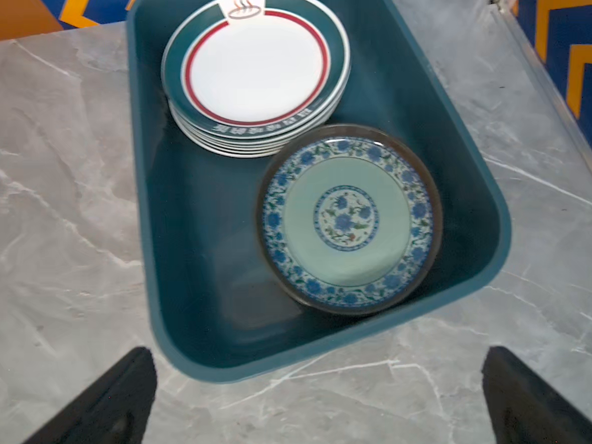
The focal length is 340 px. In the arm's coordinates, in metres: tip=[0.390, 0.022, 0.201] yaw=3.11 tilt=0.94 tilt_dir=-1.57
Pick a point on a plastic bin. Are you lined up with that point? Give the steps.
Plastic bin: pixel (233, 329)
Going straight down, the gripper lands at: (328, 362)
Offset right in the picture ≈ -0.076 m
Offset up in the picture ≈ 0.021 m
Picture right, in the arm's axes = (cos(yaw), sin(yaw)) = (cos(3.11), sin(3.11)) = (-1.000, 0.032)
Picture up, in the arm's axes = (-sin(yaw), cos(yaw)) = (-0.032, -1.000)
Move = offset right × picture right + offset up × picture up = -0.076 × (-1.000, 0.032) + 0.021 × (-0.032, -1.000) = (0.075, -0.023) m
Target = tip + move = (0.390, 0.022) + (0.075, -0.023) = (0.465, -0.001) m
Length of the move = √(0.075² + (-0.023)²) = 0.078 m
Lined up (within 0.02 m)? 0.078 ≥ 0.02, so no
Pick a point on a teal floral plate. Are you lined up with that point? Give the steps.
Teal floral plate: pixel (350, 208)
Going straight down, the gripper lands at: (328, 362)
Offset right in the picture ≈ 0.019 m
Offset up in the picture ≈ 0.109 m
Picture right, in the arm's axes = (cos(yaw), sin(yaw)) = (cos(3.11), sin(3.11)) = (-1.000, 0.032)
Picture up, in the arm's axes = (-sin(yaw), cos(yaw)) = (-0.032, -1.000)
Move = offset right × picture right + offset up × picture up = 0.019 × (-1.000, 0.032) + 0.109 × (-0.032, -1.000) = (-0.022, -0.108) m
Target = tip + move = (0.390, 0.022) + (-0.022, -0.108) = (0.368, -0.086) m
Length of the move = √((-0.022)² + (-0.108)²) = 0.110 m
Lined up (within 0.02 m)? 0.110 ≥ 0.02, so no
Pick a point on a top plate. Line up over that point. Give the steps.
Top plate: pixel (256, 53)
Going straight down, the gripper lands at: (328, 362)
Offset right in the picture ≈ -0.075 m
Offset up in the picture ≈ 0.267 m
Picture right, in the arm's axes = (cos(yaw), sin(yaw)) = (cos(3.11), sin(3.11)) = (-1.000, 0.032)
Picture up, in the arm's axes = (-sin(yaw), cos(yaw)) = (-0.032, -1.000)
Move = offset right × picture right + offset up × picture up = -0.075 × (-1.000, 0.032) + 0.267 × (-0.032, -1.000) = (0.066, -0.269) m
Target = tip + move = (0.390, 0.022) + (0.066, -0.269) = (0.456, -0.247) m
Length of the move = √(0.066² + (-0.269)²) = 0.277 m
Lined up to begin with (within 0.02 m)? 0.277 ≥ 0.02, so no
